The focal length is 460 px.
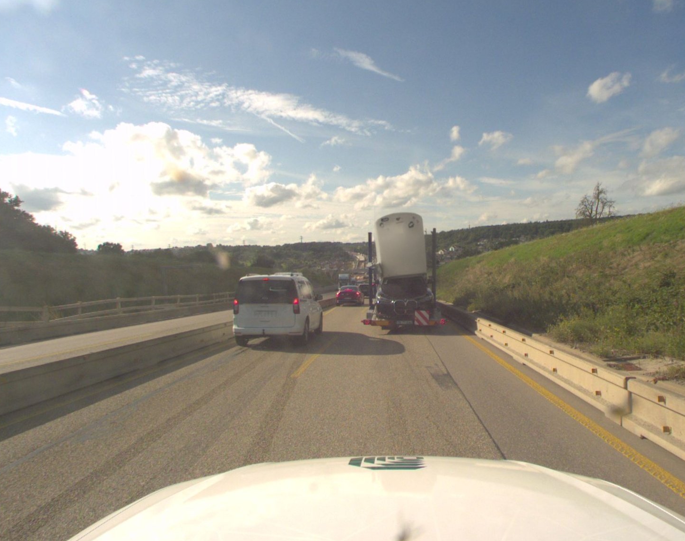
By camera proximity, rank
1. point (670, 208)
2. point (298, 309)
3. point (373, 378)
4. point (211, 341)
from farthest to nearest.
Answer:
point (670, 208), point (211, 341), point (298, 309), point (373, 378)

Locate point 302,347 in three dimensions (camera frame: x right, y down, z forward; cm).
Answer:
(-93, 187, 1130)

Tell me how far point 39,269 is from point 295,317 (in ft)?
240

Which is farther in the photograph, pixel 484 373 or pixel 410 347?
pixel 410 347

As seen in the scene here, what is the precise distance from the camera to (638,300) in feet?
40.6

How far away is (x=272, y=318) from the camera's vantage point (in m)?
10.9

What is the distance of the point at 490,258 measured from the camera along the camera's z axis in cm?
6232

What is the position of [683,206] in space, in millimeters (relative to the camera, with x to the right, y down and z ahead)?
(20978, -3916, 26563)

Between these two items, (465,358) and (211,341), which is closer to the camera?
(465,358)

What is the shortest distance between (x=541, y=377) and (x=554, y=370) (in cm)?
42

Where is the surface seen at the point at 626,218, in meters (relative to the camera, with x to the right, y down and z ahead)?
(21.35, -3.88, 32.77)

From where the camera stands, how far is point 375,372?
311 inches

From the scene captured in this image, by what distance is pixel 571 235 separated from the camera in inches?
1605

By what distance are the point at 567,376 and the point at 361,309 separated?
21871 millimetres

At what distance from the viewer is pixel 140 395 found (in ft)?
21.9

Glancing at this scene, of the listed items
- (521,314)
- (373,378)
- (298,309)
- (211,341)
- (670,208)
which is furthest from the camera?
(670,208)

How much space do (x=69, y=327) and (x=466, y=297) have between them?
2022cm

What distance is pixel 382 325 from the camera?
14.0 metres

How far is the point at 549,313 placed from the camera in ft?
41.6

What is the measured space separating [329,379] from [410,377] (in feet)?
4.22

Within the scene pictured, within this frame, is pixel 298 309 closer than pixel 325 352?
No

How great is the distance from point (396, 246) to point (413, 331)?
8.80 feet

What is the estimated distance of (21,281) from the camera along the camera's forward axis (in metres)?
63.3
